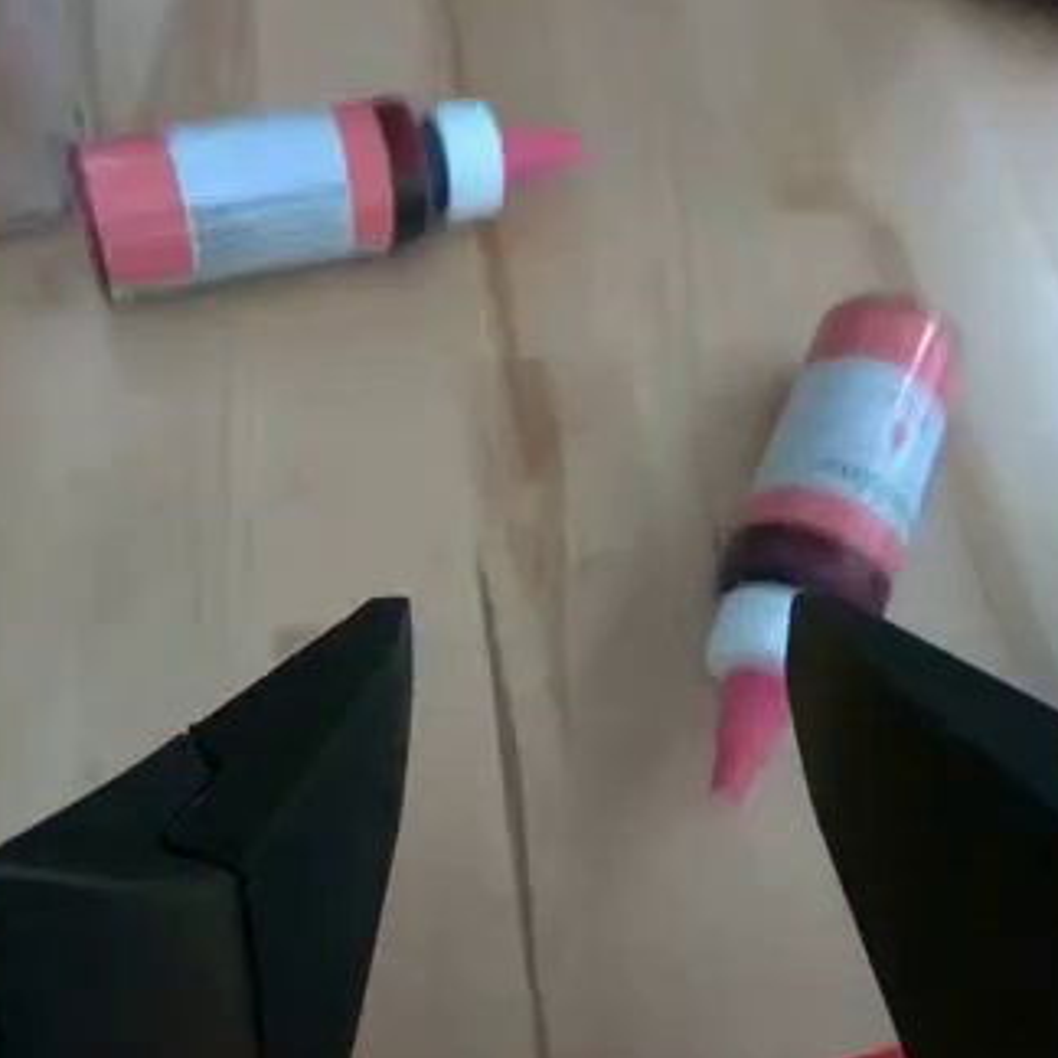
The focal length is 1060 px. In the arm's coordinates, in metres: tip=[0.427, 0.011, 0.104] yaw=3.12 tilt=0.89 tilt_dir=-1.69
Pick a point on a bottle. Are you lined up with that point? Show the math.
Bottle: pixel (831, 514)
Going straight down, the gripper lands at: (508, 852)
Offset right in the picture ≈ 0.062 m
Offset up in the picture ≈ 0.062 m
Picture right, in the arm's axes = (cos(yaw), sin(yaw)) = (cos(3.12), sin(3.12)) = (-1.000, 0.022)
Picture up, in the arm's axes = (-sin(yaw), cos(yaw)) = (-0.022, -1.000)
Move = offset right × picture right + offset up × picture up = 0.062 × (-1.000, 0.022) + 0.062 × (-0.022, -1.000) = (-0.063, -0.061) m
New position = tip + move = (0.427, 0.011) + (-0.063, -0.061) = (0.364, -0.050) m
Length of the move = √((-0.063)² + (-0.061)²) = 0.088 m
Lined up (within 0.02 m)? 0.088 ≥ 0.02, so no
